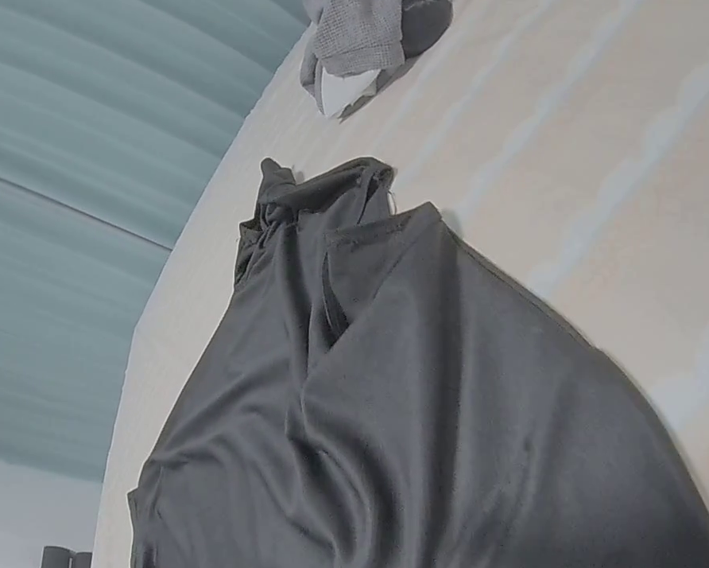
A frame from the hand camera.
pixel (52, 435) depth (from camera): 1.88 m
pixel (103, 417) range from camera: 1.93 m
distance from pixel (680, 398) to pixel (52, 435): 2.63 m
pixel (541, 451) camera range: 0.12 m
